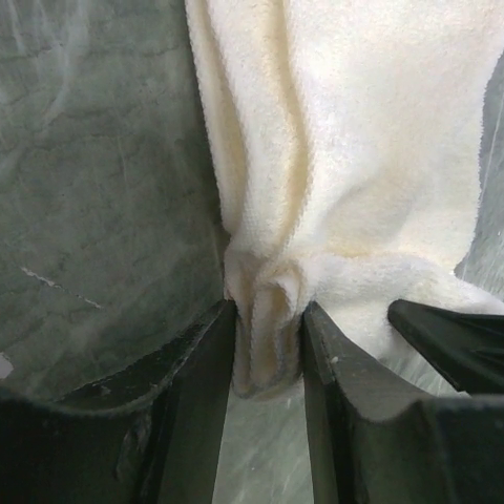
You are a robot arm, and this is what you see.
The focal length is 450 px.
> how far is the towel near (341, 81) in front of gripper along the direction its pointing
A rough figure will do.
2 in
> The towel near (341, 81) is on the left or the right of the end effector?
right
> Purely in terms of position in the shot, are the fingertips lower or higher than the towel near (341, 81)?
lower
